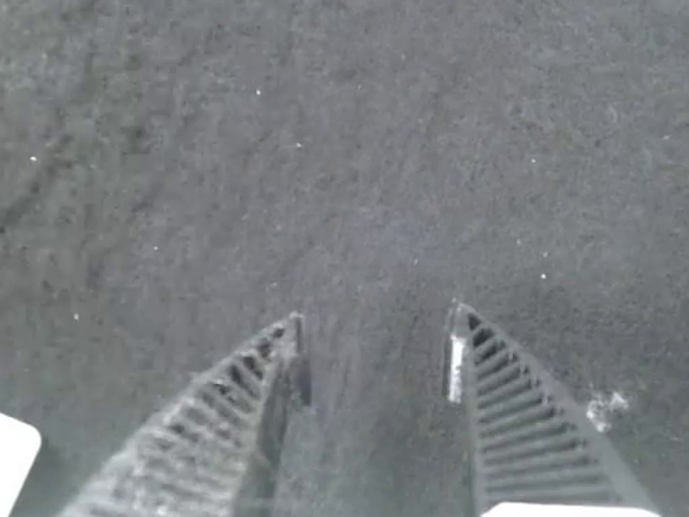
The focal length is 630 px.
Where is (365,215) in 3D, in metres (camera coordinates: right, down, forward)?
(0.005, -0.011, 0.157)

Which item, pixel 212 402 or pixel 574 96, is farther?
pixel 574 96

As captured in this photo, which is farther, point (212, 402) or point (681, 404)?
point (681, 404)

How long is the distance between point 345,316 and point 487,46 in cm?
8.0

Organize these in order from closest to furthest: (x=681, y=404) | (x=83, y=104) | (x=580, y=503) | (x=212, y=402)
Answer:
(x=580, y=503)
(x=212, y=402)
(x=681, y=404)
(x=83, y=104)

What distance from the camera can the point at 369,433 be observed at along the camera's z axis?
14.8 cm

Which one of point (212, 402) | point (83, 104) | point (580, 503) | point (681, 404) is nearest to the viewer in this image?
point (580, 503)

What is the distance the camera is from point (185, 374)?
0.153 meters

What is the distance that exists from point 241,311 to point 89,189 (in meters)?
0.050

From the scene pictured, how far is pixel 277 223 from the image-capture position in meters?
0.158

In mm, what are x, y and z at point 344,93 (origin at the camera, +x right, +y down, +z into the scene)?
(0, -43, 163)

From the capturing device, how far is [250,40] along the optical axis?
0.167 meters

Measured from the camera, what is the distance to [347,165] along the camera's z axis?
0.160 metres

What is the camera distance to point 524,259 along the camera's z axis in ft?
0.503

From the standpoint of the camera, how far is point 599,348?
148 millimetres

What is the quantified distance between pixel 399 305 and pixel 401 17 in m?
0.077

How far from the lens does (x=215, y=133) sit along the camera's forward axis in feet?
0.534

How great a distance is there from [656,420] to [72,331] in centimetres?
14.0

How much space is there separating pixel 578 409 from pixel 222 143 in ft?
0.352

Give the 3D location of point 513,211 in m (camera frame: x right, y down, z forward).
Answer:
(0.042, -0.012, 0.156)

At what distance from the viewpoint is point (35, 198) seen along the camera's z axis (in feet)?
0.531

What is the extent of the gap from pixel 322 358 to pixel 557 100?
0.089 meters
